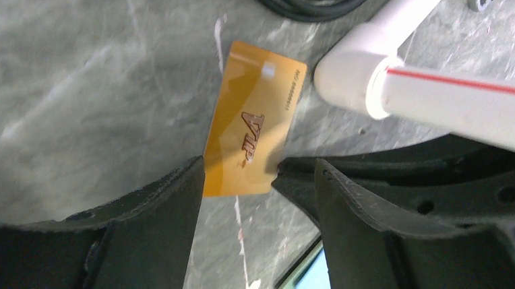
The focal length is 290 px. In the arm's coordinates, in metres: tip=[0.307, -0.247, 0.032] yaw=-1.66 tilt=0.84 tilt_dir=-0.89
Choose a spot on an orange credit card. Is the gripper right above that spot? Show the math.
Orange credit card: at (262, 80)
Where the gripper would land: (237, 149)
Error right in the image ≈ 0.017 m
Error up in the image ≈ 0.039 m
Image right, in the arm's axes = (cos(yaw), sin(yaw)) = (cos(-1.66), sin(-1.66)) = (-0.089, -0.996)
Image up, in the arm's axes = (-sin(yaw), cos(yaw)) = (0.996, -0.089)
Move = error right × image right + error up × image up = 0.017 × (-0.089, -0.996) + 0.039 × (0.996, -0.089) = (0.037, -0.020) m
Goal = tip + move = (0.307, -0.247) + (0.037, -0.020) = (0.344, -0.267) m
Distance to move = √(0.037² + (-0.020)²) = 0.042 m
Lined up (within 0.02 m)? 0.042 ≥ 0.02, so no
